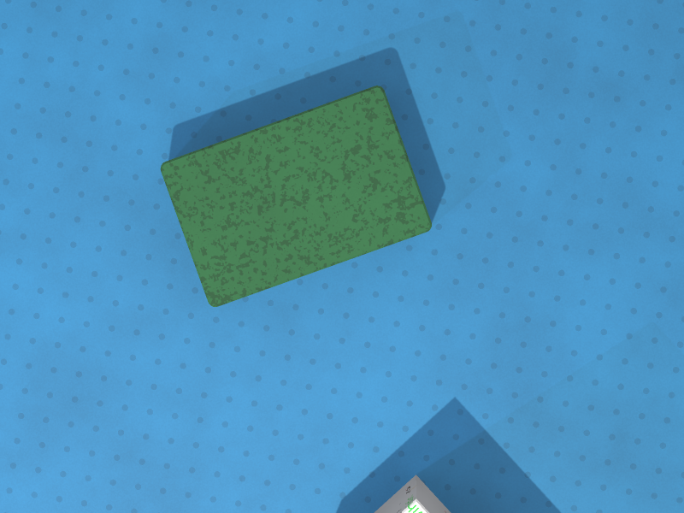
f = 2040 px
Under 130 cm from the camera, the sponge at (296, 196)? True or false? true
How far is the point at (666, 239) from me, looking through this camera (cm)? 97.6 cm
The point at (320, 241) is how far from the camera (cm)? 95.4 cm
i need the depth for the point at (249, 268)
Use cm. 95.5 cm
